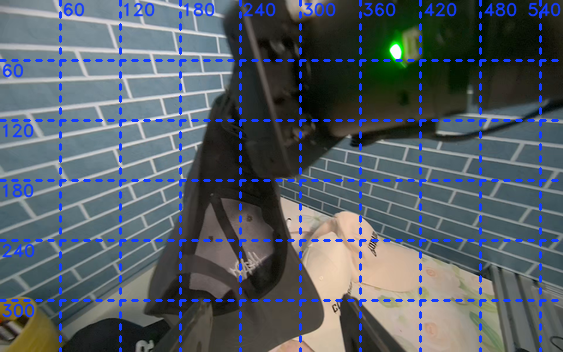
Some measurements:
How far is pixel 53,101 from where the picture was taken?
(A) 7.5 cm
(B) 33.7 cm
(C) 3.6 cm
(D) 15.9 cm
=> B
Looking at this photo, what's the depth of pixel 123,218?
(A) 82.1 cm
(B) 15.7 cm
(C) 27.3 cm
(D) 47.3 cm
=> D
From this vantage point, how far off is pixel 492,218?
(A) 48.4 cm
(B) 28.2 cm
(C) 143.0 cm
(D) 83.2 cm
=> A
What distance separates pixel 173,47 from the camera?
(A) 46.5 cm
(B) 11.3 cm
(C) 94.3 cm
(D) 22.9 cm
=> A
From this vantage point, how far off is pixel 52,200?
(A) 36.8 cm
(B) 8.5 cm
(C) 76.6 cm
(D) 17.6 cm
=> A
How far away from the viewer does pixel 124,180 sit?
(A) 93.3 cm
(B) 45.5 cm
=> B
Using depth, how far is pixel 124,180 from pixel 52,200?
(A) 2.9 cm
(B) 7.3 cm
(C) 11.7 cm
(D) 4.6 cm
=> C
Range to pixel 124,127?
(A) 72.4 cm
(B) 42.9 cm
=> B
